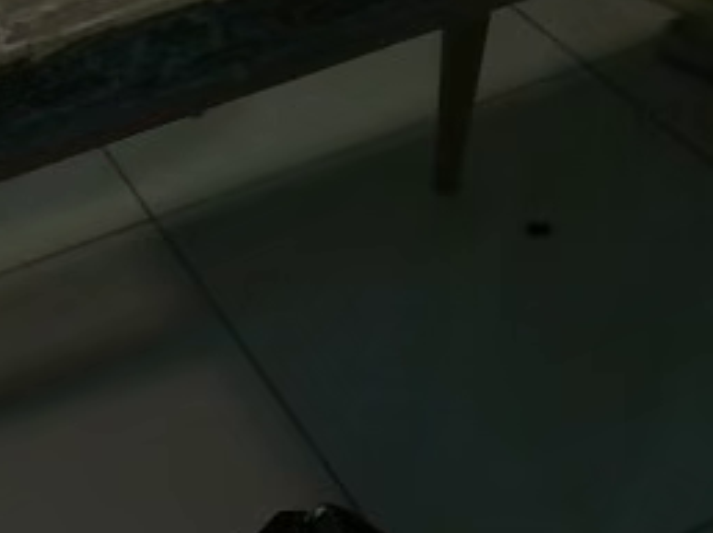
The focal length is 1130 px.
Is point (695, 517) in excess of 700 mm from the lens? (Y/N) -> Y
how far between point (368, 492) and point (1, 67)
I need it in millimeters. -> It comes to 707 mm.
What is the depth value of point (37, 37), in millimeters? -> The depth is 227 mm.
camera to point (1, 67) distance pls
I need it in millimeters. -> It's 223 mm away.
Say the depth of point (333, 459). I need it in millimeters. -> It's roughly 910 mm from the lens.
